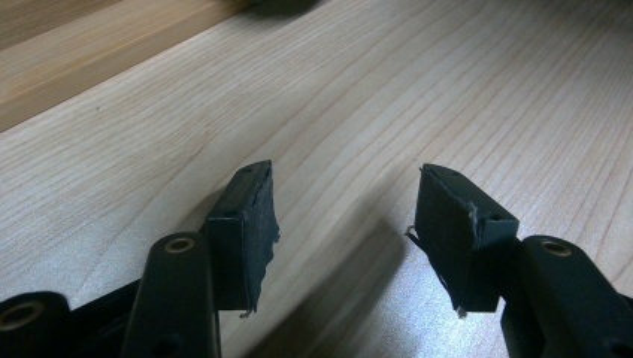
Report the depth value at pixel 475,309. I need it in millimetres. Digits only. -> 74
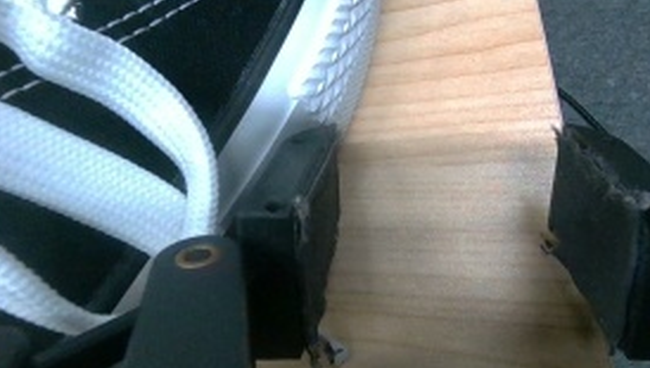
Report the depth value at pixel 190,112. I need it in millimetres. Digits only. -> 84
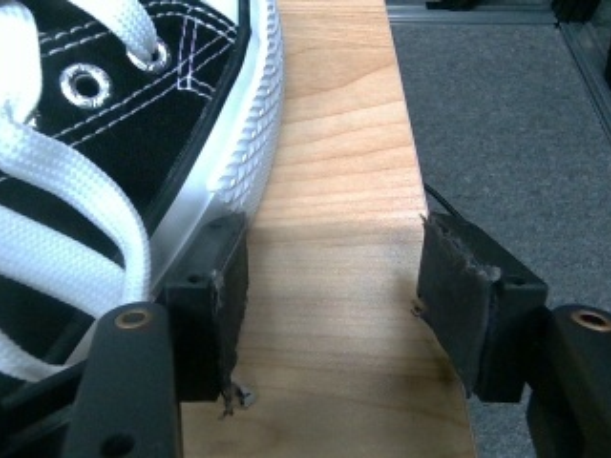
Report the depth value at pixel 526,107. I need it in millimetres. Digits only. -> 1036
